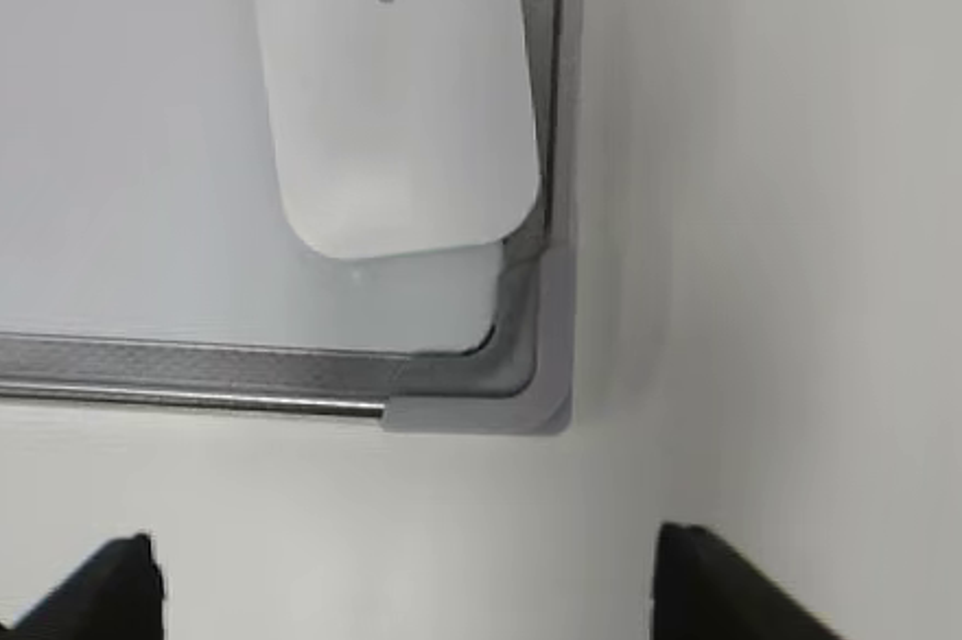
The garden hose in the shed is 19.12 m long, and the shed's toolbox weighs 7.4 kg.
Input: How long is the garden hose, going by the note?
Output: 19.12 m
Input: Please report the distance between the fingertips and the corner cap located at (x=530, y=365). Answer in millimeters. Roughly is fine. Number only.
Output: 156
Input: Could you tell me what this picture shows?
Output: A smooth white object with rounded corners lies on the corner of a metal-framed white board, which rests on a pale surface, with two dark gripper tips at the bottom edge.
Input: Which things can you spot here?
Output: framed white board, smooth white rounded object, grey corner piece, two dark gripper tips
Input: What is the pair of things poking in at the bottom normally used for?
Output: gripping and picking things up
